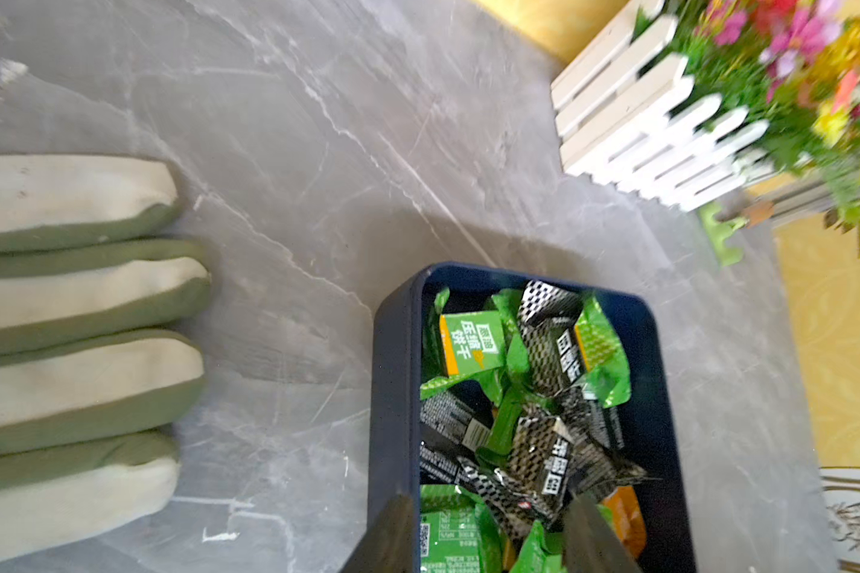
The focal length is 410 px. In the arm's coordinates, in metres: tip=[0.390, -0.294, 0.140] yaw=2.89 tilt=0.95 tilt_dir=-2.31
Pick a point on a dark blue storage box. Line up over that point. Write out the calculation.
Dark blue storage box: pixel (395, 378)
Where the gripper would land: (334, 478)
Offset right in the picture ≈ 0.015 m
Offset up in the picture ≈ 0.043 m
Picture right, in the arm's axes = (cos(yaw), sin(yaw)) = (cos(2.89), sin(2.89)) = (-0.969, 0.249)
Picture up, in the arm's axes = (-sin(yaw), cos(yaw)) = (-0.249, -0.969)
Move = offset right * picture right + offset up * picture up = 0.015 * (-0.969, 0.249) + 0.043 * (-0.249, -0.969) = (-0.025, -0.038) m
Goal = tip + move = (0.390, -0.294) + (-0.025, -0.038) = (0.365, -0.332) m
Length of the move = sqrt((-0.025)^2 + (-0.038)^2) = 0.045 m
Lined up already (within 0.02 m)? 0.045 >= 0.02, so no
